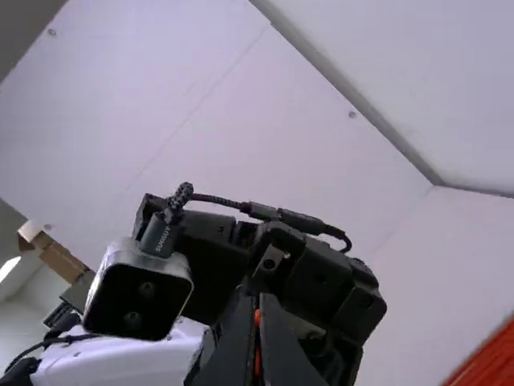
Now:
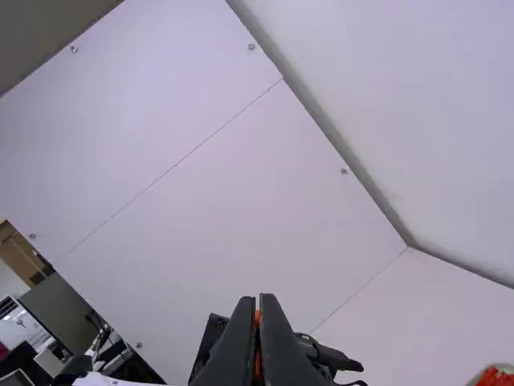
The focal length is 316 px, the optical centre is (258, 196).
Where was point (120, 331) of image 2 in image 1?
hidden
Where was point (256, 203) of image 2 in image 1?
[262, 162]
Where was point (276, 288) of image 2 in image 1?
hidden
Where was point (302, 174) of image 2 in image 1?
[307, 125]
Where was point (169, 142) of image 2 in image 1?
[162, 112]
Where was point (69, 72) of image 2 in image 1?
[51, 56]
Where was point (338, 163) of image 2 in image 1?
[344, 106]
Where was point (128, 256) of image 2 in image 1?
hidden
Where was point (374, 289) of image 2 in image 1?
[402, 236]
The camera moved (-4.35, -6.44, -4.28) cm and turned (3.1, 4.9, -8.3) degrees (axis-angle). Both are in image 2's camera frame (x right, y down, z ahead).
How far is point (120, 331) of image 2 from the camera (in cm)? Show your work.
In image 1: hidden, so can't triangulate
Depth ~ 83.7 cm
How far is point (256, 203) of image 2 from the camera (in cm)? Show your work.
In image 1: (262, 162)
Lens distortion: small
With the camera's turn undone = (262, 162) rotated by (-3.1, -4.9, 8.3) degrees = (239, 178)
Parallax in y = 178 - 203 = -25 px
Pixels from centre = 178 - 196 = -18 px
Depth = (focal length * move down - pixels from centre * move ahead) / parallax = (316 * (-6.44) - (-18) * (-4.28)) / (-25) = (-2035.04 - 77.04) / (-25) = -2112.08 / (-25) = 84.5 cm
